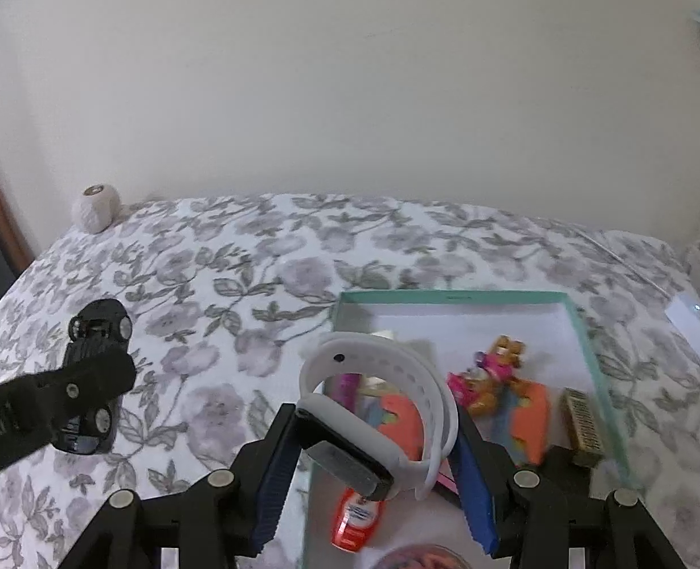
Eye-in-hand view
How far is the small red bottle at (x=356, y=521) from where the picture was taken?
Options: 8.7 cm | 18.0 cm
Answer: 18.0 cm
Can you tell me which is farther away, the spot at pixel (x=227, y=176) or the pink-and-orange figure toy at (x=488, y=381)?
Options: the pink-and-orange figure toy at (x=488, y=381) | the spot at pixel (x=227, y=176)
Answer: the spot at pixel (x=227, y=176)
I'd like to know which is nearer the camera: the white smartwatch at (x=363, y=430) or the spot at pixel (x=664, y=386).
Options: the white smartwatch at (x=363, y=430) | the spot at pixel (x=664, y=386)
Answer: the white smartwatch at (x=363, y=430)
